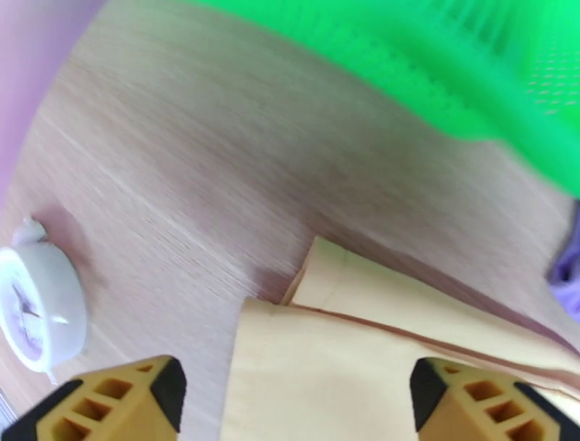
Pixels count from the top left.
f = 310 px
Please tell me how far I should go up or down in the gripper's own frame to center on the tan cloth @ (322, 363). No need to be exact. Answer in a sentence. Shift 4 cm down.
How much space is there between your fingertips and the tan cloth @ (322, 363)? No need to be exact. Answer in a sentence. The gap is 6 cm.
